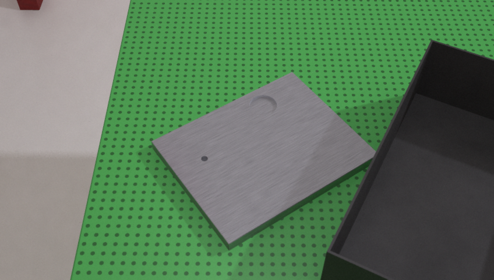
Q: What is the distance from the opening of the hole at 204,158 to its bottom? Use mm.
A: 8 mm
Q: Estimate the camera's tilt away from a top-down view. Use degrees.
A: 40°
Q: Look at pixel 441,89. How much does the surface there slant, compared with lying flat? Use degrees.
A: 90°
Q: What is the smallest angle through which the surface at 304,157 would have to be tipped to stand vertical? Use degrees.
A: 90°
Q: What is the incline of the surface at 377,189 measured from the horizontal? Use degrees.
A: 0°
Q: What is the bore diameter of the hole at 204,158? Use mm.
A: 7 mm
